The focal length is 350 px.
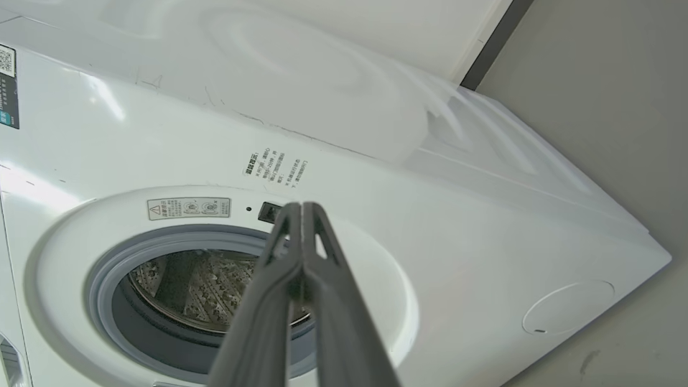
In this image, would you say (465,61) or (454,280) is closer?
(454,280)

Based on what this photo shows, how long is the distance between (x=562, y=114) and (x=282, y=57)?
53.0 centimetres

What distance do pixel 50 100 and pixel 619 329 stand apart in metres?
0.685

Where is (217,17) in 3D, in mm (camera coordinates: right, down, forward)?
(-174, -244, 470)

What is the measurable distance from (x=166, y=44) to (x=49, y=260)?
269 mm

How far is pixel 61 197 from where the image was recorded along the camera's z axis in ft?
0.949

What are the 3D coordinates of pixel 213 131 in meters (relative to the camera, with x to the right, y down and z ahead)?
(-0.103, -0.050, 0.272)

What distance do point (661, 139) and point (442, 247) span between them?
380 mm

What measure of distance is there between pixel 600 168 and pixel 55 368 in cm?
87.5

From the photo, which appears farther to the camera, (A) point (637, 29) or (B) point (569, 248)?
(A) point (637, 29)

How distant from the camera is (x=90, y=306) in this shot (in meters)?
0.406

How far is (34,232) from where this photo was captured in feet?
1.018

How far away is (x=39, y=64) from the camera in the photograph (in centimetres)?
22.5

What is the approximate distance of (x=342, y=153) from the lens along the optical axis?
0.990ft

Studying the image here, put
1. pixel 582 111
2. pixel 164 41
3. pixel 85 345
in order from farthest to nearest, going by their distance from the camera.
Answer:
pixel 582 111, pixel 85 345, pixel 164 41

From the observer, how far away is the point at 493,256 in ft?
1.317

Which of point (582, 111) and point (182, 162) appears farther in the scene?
point (582, 111)

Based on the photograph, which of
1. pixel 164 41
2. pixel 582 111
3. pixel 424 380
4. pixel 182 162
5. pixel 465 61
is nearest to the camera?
pixel 182 162

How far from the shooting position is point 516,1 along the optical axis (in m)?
0.823

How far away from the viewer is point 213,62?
33.4 centimetres

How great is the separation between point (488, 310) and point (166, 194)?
40.0cm

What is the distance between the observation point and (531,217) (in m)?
0.376

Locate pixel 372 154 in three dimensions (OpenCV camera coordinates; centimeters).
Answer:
(2.4, -3.5, 31.5)
